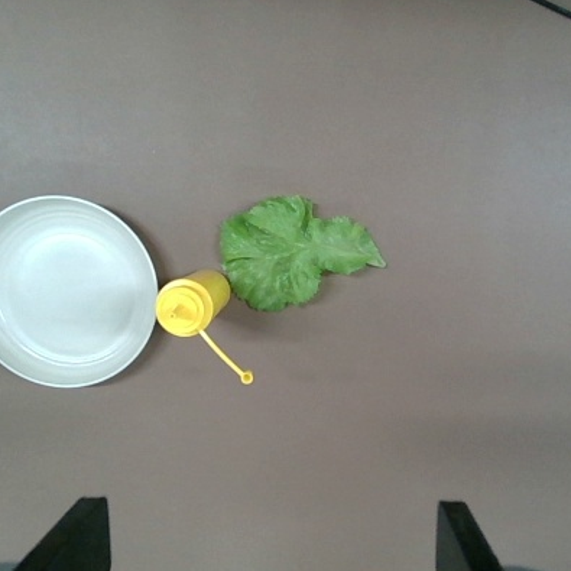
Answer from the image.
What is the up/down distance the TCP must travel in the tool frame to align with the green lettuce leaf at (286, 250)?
up 7.2 cm

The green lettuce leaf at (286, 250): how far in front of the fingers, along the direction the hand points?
42.9 cm

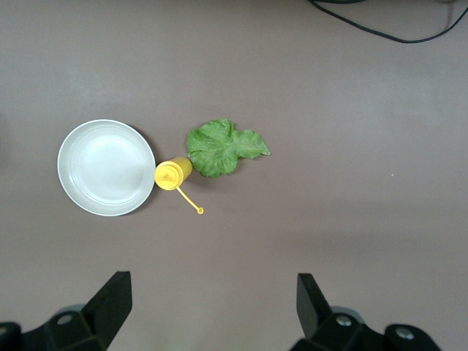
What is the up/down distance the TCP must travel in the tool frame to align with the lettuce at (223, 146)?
up 7.2 cm

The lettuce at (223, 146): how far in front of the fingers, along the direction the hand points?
43.3 cm

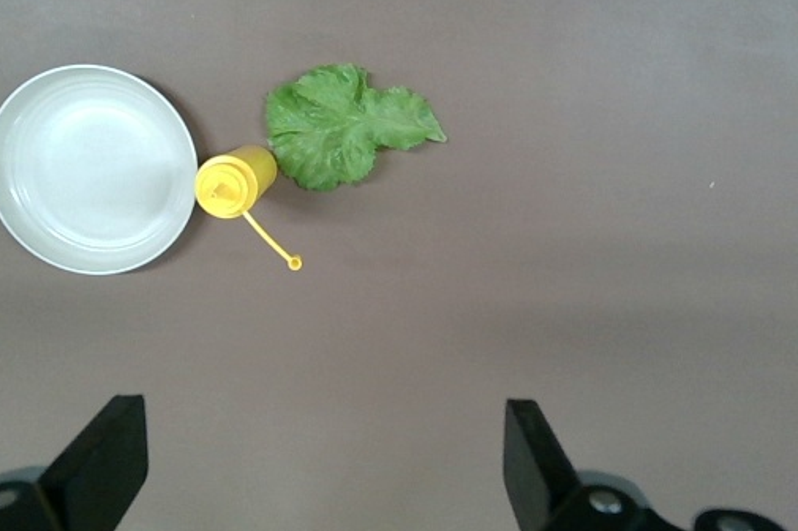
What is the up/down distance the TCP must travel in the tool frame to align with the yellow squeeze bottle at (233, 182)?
up 3.2 cm

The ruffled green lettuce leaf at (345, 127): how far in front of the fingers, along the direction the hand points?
42.8 cm

